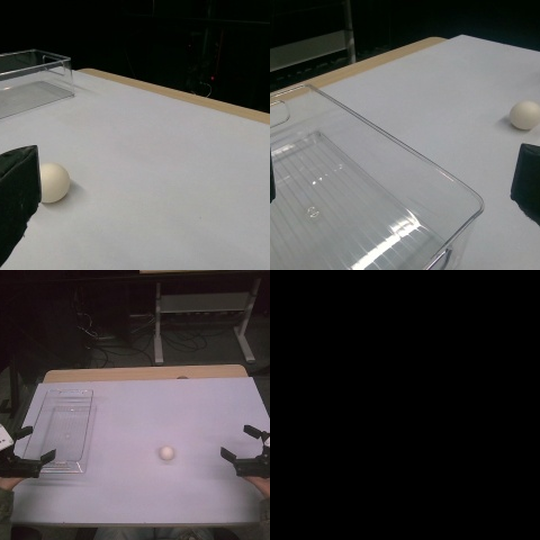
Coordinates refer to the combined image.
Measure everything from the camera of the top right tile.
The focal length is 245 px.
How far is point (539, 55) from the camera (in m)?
0.570
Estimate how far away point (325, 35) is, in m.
1.966
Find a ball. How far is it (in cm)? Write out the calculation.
Location: (524, 116)
Edges: (514, 105), (536, 126)
Size in the image = sqrt((536 - 514)^2 + (126 - 105)^2) = 30 px
True size: about 4.0 cm
Depth = focal length * true size / size in the image = 245 * 4.0 / 30 = 32.7 cm
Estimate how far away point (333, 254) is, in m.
0.223
